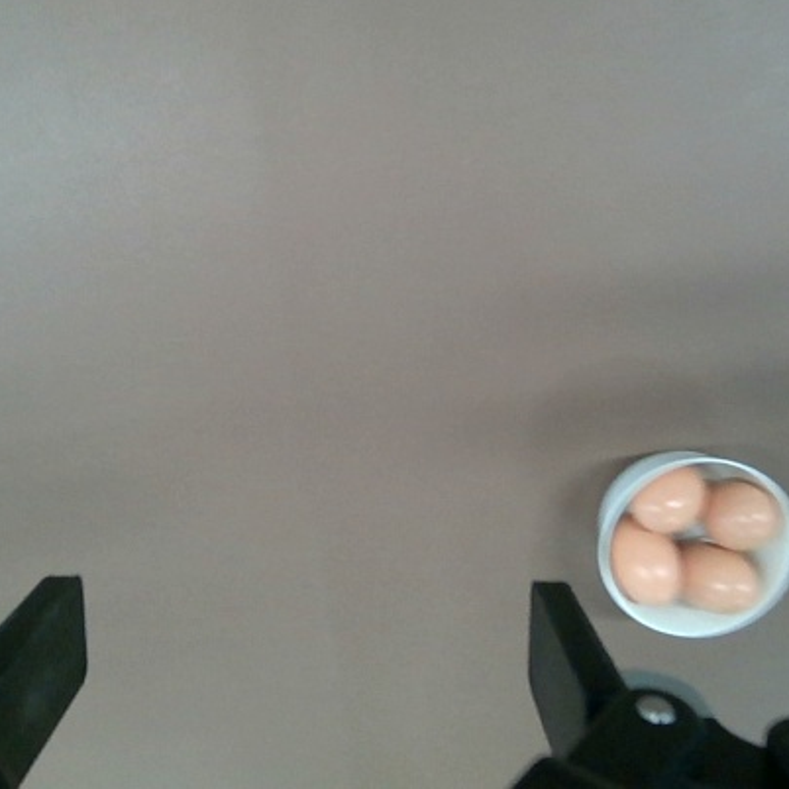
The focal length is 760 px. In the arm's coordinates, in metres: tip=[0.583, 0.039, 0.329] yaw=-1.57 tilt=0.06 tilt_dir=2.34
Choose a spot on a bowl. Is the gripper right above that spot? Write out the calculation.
Bowl: pixel (776, 558)
Spot straight below the gripper: (363, 333)
Error right in the picture: about 0.253 m
Error up in the picture: about -0.133 m
Picture right, in the arm's axes = (cos(yaw), sin(yaw)) = (cos(-1.57), sin(-1.57)) = (0.001, -1.000)
Picture up, in the arm's axes = (-sin(yaw), cos(yaw)) = (1.000, 0.001)
Move = error right * picture right + error up * picture up = 0.253 * (0.001, -1.000) + (-0.133) * (1.000, 0.001) = (-0.133, -0.253) m
New position = tip + move = (0.583, 0.039) + (-0.133, -0.253) = (0.450, -0.214) m
Distance to move = sqrt((-0.133)^2 + (-0.253)^2) = 0.286 m
Lined up (within 0.02 m)? 0.286 >= 0.02, so no
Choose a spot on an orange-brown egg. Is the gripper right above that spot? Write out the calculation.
Orange-brown egg: pixel (719, 578)
Spot straight below the gripper: (363, 333)
Error right in the picture: about 0.212 m
Error up in the picture: about -0.139 m
Picture right, in the arm's axes = (cos(yaw), sin(yaw)) = (cos(-1.57), sin(-1.57)) = (0.001, -1.000)
Picture up, in the arm's axes = (-sin(yaw), cos(yaw)) = (1.000, 0.001)
Move = error right * picture right + error up * picture up = 0.212 * (0.001, -1.000) + (-0.139) * (1.000, 0.001) = (-0.139, -0.212) m
New position = tip + move = (0.583, 0.039) + (-0.139, -0.212) = (0.444, -0.173) m
Distance to move = sqrt((-0.139)^2 + (-0.212)^2) = 0.254 m
Lined up (within 0.02 m)? 0.254 >= 0.02, so no
